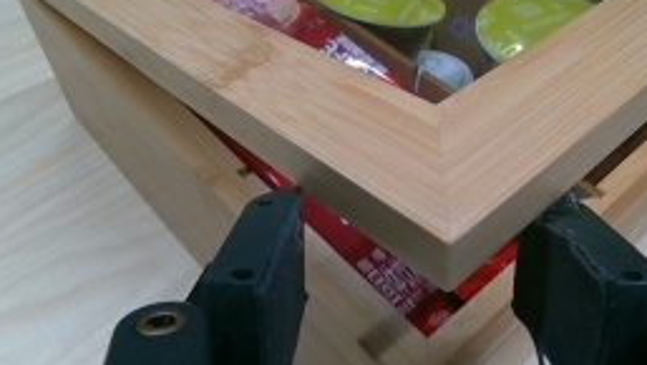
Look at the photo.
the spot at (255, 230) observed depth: 0.09 m
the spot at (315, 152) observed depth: 0.09 m
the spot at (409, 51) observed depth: 0.20 m
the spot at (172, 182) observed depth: 0.19 m
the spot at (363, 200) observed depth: 0.09 m
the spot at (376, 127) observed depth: 0.09 m
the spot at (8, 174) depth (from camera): 0.26 m
